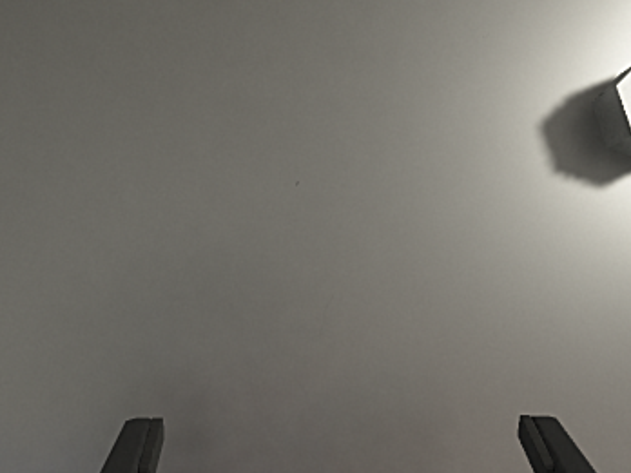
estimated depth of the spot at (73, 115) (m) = 0.182
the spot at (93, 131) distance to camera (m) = 0.182
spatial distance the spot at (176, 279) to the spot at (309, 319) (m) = 0.036
